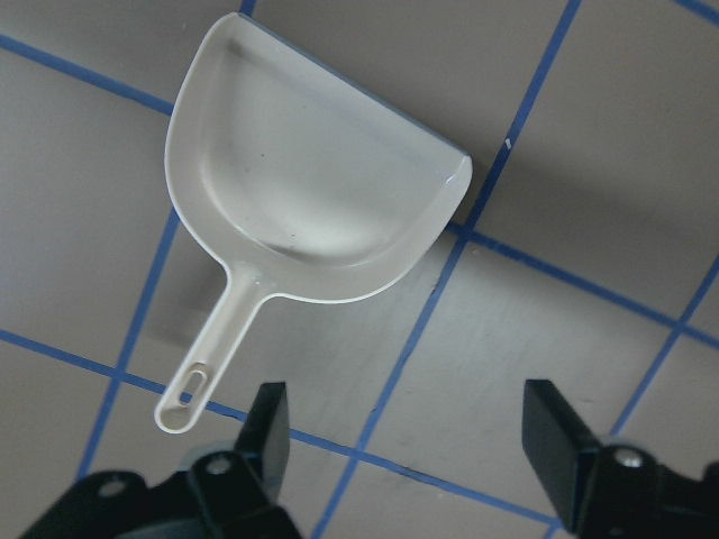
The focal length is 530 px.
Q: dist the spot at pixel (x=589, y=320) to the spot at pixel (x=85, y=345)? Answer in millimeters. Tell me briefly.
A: I get 462 mm.
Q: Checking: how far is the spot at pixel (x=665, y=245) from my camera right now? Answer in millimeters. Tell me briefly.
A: That's 484 mm.
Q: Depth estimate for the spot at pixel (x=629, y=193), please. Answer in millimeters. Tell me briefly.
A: The spot at pixel (x=629, y=193) sits about 467 mm away.
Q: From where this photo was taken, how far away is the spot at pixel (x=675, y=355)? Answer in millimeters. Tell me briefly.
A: It's 517 mm away.
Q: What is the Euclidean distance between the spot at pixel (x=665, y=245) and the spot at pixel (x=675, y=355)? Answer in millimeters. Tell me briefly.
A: Roughly 116 mm in a straight line.
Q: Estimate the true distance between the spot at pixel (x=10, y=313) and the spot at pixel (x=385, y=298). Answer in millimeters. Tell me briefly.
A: Looks like 327 mm.
